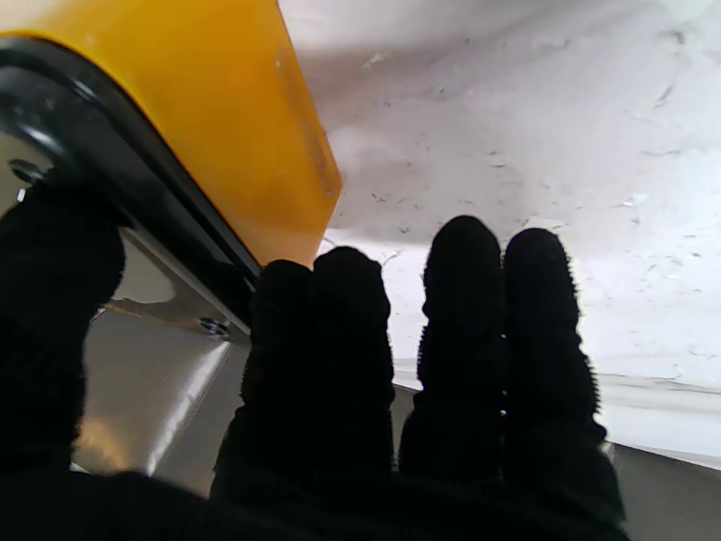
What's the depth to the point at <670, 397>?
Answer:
24.4 cm.
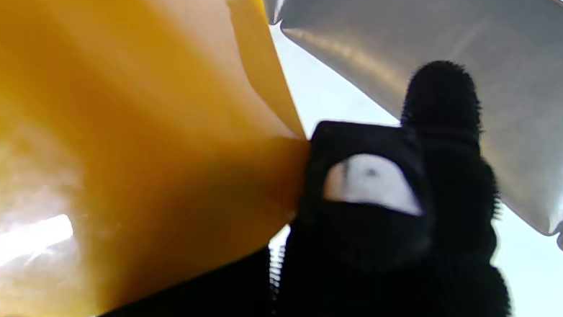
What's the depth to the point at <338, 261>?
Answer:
8.9 cm.
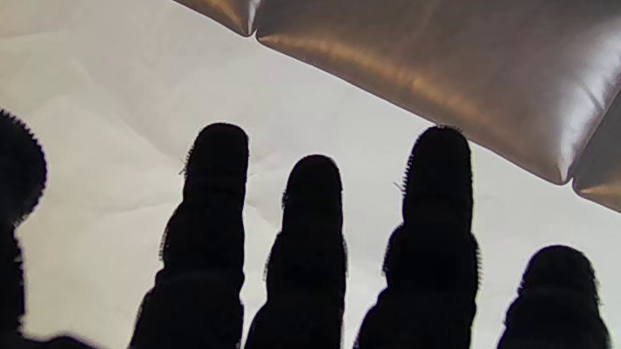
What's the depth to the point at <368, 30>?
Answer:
53.6 cm.
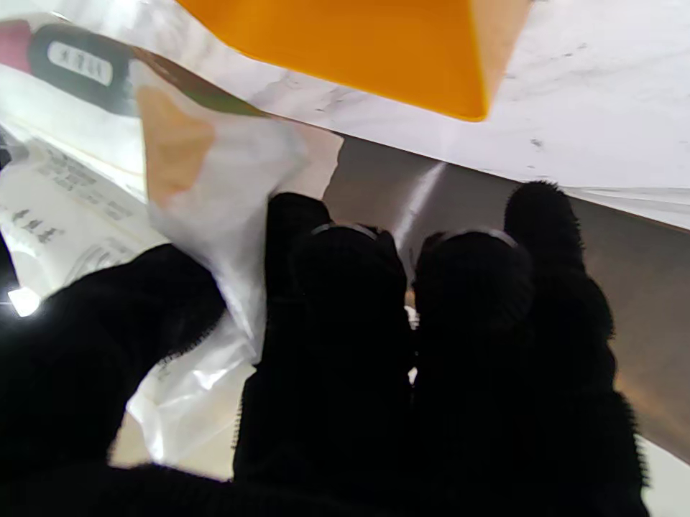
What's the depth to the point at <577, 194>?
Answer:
38.1 cm.
